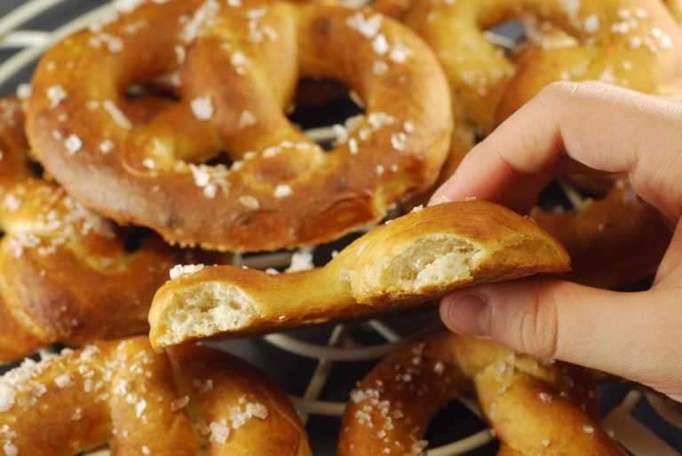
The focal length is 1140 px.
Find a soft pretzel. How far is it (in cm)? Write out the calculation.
Position in the image: (359, 276)
Opposite edges: (149, 318), (551, 237)
Apparent size = √((551 − 149)² + (318 − 237)²) = 410 px
True size ≈ 11.8 cm
Distance from the camera = focal length × true size ÷ apparent size = 1140 × 11.8 ÷ 410 = 32.8 cm
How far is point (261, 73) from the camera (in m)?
0.45
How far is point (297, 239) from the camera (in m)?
0.42
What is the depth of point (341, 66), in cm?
47.0
